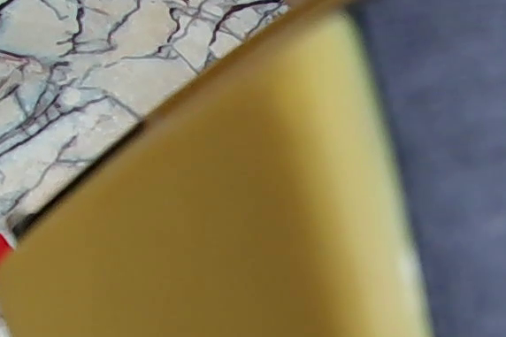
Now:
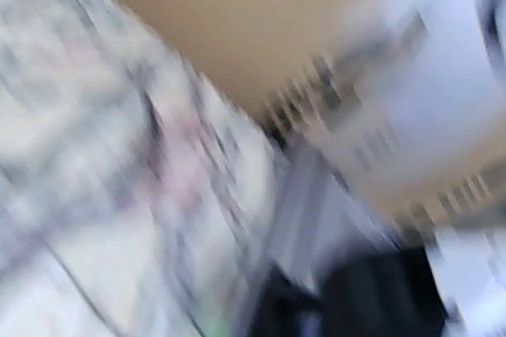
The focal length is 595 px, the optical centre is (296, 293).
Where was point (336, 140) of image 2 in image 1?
hidden
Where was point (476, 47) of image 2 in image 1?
out of view
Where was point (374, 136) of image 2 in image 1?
out of view
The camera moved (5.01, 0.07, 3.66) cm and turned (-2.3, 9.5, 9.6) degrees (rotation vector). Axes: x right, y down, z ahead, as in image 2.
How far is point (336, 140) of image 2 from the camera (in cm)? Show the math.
Same point in image 1: hidden, so can't triangulate
Depth ≈ 63.8 cm
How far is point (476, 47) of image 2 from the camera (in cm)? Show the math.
Same point in image 1: out of view, so can't triangulate
Depth ≈ 54.0 cm
